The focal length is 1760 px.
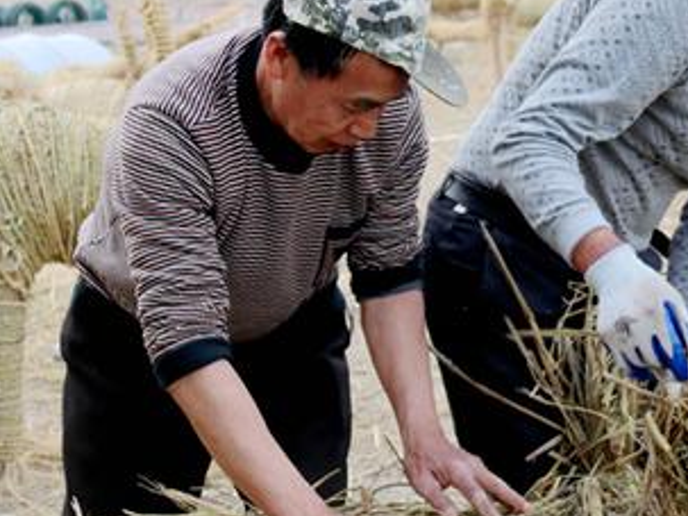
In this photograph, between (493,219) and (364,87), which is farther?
(493,219)

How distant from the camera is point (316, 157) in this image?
2652mm

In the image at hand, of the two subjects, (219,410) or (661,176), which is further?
(661,176)

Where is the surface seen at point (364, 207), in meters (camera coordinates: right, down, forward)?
(0.03, -0.08, 2.79)

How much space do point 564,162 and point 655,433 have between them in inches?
20.5

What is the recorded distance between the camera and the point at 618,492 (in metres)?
2.52

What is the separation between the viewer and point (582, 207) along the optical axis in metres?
2.61

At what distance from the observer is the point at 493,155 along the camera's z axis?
2742 millimetres

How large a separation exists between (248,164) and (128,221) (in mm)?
194

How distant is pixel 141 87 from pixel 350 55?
1.63 ft

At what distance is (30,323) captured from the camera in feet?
23.9

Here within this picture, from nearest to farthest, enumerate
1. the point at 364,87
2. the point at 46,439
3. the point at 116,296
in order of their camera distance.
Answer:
1. the point at 364,87
2. the point at 116,296
3. the point at 46,439

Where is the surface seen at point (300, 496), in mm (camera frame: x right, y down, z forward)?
(-56, 312, 2328)

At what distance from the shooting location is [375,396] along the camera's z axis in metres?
5.88

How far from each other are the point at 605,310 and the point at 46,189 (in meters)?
2.67

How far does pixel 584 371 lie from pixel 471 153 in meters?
0.55

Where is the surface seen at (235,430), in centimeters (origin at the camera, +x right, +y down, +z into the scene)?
(-15, 23, 239)

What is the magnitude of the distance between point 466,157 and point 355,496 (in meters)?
0.62

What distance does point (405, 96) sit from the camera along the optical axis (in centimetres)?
261

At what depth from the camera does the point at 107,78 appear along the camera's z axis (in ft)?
30.2

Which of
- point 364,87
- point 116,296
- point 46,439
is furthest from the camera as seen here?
point 46,439

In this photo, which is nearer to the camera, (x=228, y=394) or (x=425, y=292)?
(x=228, y=394)

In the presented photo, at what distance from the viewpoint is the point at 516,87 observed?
2.92 m
